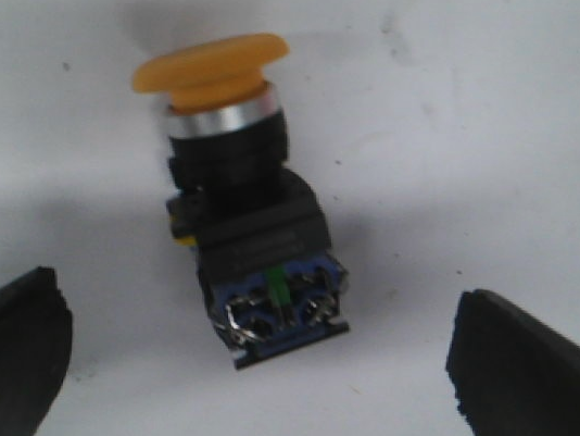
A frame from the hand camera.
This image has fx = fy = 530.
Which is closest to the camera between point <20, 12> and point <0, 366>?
Point <0, 366> is closer.
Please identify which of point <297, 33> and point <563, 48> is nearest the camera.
That would be point <297, 33>.
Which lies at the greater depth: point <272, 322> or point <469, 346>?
Point <272, 322> is further.
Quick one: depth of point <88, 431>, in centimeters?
The depth is 15.9 cm.
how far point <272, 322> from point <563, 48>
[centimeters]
It's about 12.3 cm.
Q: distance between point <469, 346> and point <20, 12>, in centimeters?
Close to 12.5 cm.
